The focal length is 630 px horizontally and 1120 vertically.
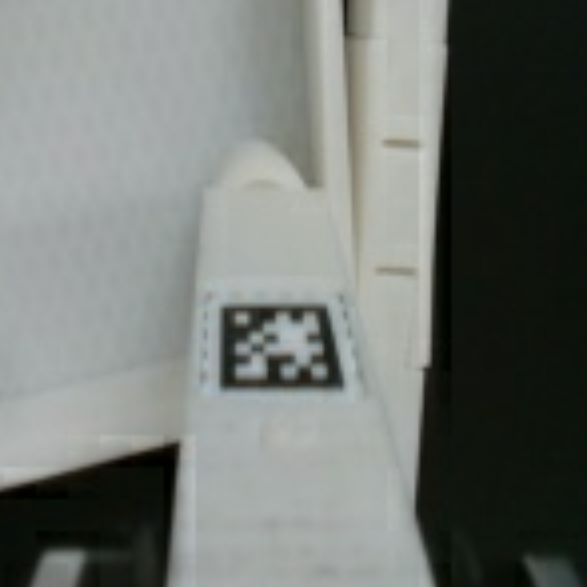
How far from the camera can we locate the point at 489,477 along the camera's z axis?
0.223 meters

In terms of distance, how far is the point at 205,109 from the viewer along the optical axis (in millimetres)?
190

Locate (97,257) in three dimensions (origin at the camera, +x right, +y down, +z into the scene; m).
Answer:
(-0.060, -0.006, 0.192)

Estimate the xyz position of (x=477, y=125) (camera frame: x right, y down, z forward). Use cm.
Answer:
(5.9, -3.0, 20.6)

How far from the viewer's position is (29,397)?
0.633 ft

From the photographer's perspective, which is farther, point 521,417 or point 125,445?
point 521,417

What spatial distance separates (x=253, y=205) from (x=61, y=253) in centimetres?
7.0

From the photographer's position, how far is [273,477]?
88mm

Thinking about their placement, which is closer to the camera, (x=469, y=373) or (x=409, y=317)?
(x=409, y=317)

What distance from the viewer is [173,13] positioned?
185 millimetres

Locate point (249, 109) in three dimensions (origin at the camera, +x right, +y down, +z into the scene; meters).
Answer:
(-0.013, -0.032, 0.192)

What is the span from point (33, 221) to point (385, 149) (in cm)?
10.5

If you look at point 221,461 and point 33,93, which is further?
point 33,93

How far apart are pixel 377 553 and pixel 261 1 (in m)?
0.129

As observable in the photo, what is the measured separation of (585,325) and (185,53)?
14.3cm

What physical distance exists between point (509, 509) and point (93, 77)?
0.161 m

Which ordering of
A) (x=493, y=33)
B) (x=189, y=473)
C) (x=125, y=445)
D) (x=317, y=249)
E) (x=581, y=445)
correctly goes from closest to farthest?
1. (x=189, y=473)
2. (x=317, y=249)
3. (x=125, y=445)
4. (x=493, y=33)
5. (x=581, y=445)

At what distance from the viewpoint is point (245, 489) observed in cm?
8.6

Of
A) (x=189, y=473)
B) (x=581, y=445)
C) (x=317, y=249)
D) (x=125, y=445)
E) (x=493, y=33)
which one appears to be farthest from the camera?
(x=581, y=445)

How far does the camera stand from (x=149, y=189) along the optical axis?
0.627ft

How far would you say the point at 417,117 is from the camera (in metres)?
0.173

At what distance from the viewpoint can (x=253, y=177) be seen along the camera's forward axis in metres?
0.174

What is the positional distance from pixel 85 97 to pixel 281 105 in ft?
0.193
